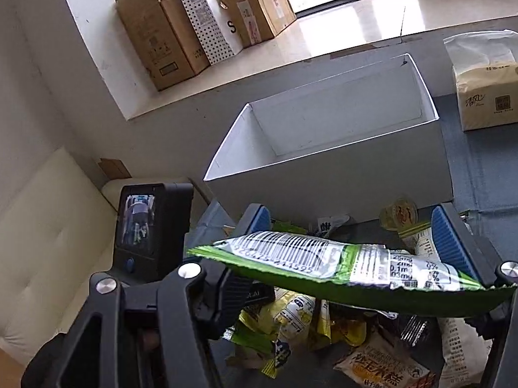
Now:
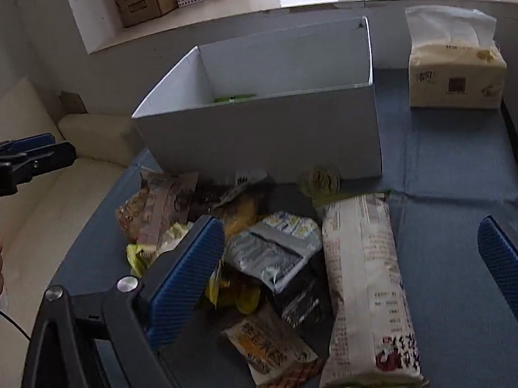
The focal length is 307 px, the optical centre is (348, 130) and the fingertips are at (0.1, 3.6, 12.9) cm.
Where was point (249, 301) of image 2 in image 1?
[357, 335]
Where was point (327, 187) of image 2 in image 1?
[408, 219]
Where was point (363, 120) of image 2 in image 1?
[432, 152]
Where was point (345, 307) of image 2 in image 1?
[454, 319]
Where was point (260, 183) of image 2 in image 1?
[343, 225]
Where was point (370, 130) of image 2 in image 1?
[440, 160]
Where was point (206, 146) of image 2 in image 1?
[286, 199]
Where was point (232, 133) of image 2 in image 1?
[311, 184]
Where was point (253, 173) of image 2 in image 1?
[335, 218]
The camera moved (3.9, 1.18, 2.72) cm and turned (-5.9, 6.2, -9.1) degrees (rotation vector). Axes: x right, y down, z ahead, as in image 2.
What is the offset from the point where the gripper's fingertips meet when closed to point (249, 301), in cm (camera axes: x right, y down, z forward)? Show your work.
Same point in image 1: (357, 335)
Lens distortion: too large to triangulate
Depth by eye ≈ 21.8 cm
Right of the camera ≈ -8.2 cm
Down from the camera ≈ 14.4 cm
From the fingertips = (right, down, depth) - fingertips = (-8.2, 14.4, 21.8) - (0.1, 3.6, 12.9) = (-8.3, 10.8, 8.9) cm
If I closed now, would that point be between the fingertips? no
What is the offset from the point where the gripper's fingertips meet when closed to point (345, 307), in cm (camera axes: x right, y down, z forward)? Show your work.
Same point in image 1: (454, 319)
Lens distortion: too large to triangulate
Depth by eye ≈ 18.4 cm
Right of the camera ≈ -0.1 cm
Down from the camera ≈ 12.1 cm
From the fingertips = (right, down, depth) - fingertips = (-0.1, 12.1, 18.4) - (0.1, 3.6, 12.9) = (-0.2, 8.5, 5.5) cm
If I closed now, would that point be between the fingertips? no
